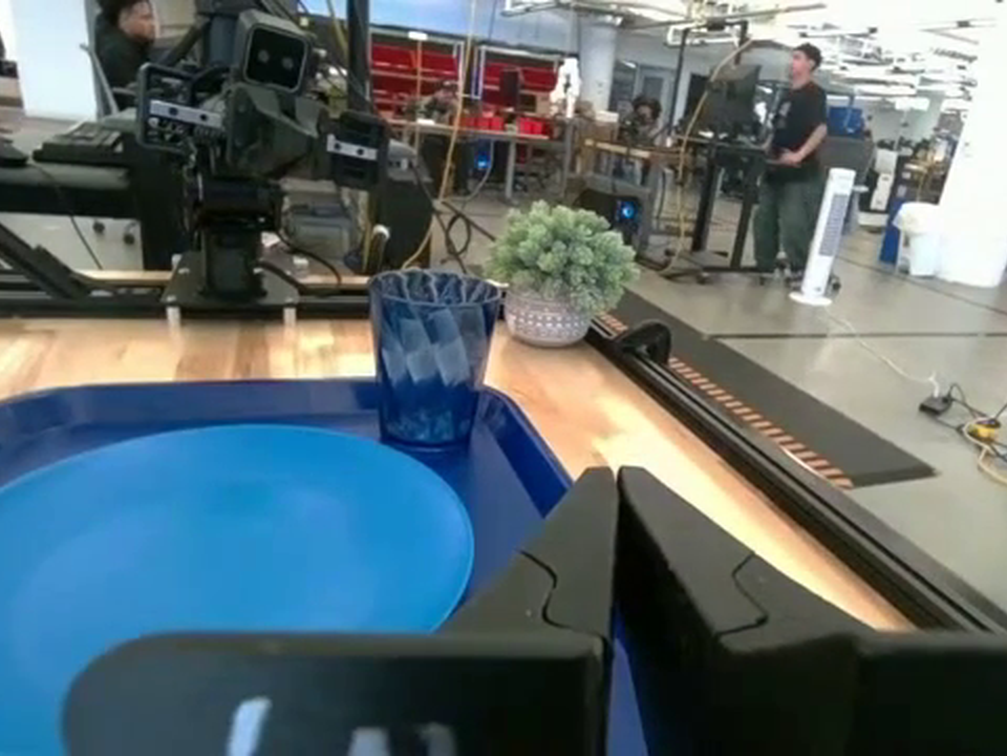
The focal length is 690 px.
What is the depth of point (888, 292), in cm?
471.4
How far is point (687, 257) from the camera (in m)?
4.46
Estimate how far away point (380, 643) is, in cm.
3.6
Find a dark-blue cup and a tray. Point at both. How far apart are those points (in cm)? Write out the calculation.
Dark-blue cup: at (437, 307), depth: about 41.7 cm
Tray: at (34, 429), depth: about 42.1 cm
Offset in the image plane: about 26.2 cm
Depth offset = 42.1 - 41.7 = 0.4 cm
Distance = sqrt(offset in the image plane^2 + depth offset^2) = sqrt(26.2^2 + 0.4^2) = 26.2 cm
